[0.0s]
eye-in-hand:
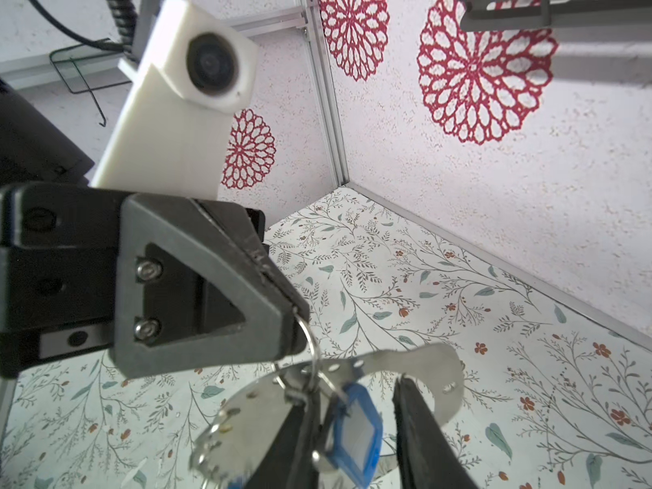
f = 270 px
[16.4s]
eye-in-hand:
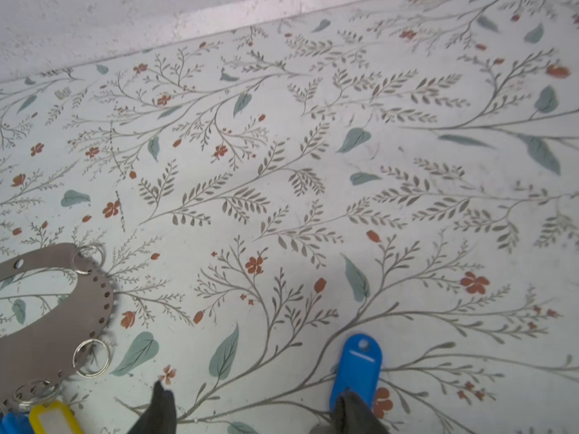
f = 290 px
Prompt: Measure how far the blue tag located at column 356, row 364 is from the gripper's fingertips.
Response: The distance separating the blue tag located at column 356, row 364 from the fingertips is 9.0 centimetres.

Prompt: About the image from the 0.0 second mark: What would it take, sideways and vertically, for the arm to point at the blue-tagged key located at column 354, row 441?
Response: To line the gripper up with the blue-tagged key located at column 354, row 441, it should move 0.1 centimetres left and 0.7 centimetres down.

